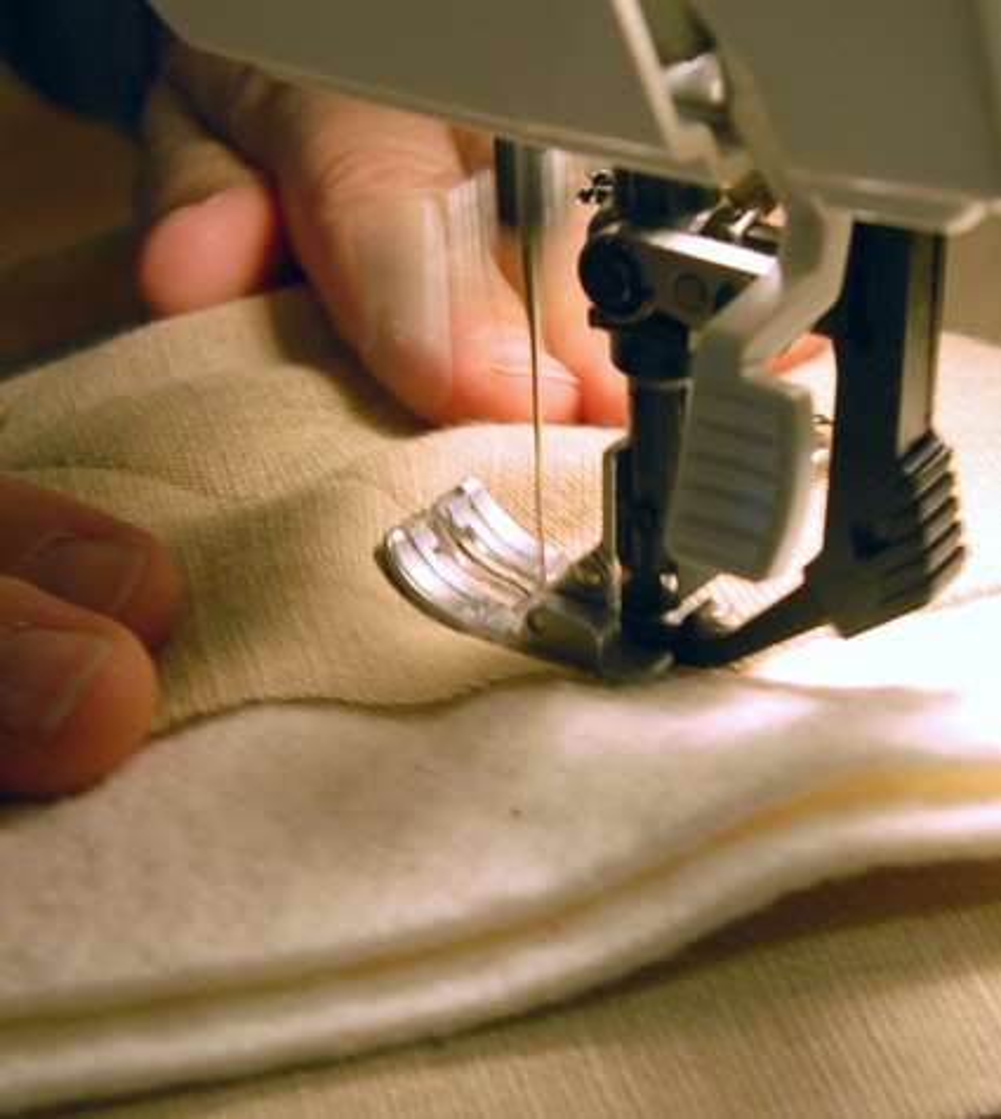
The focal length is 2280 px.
What is the distance between the camera and the sewing machine needle at (531, 236)?

That's 176 millimetres.

As seen in the photo, which lies farther from the camera: point (34, 882) or point (613, 415)?

That would be point (613, 415).

Give me the range from the camera to point (766, 102).

Approximately 148 millimetres.

So how far away from us is point (872, 526) in this picture?

Point (872, 526) sits about 166 millimetres away.

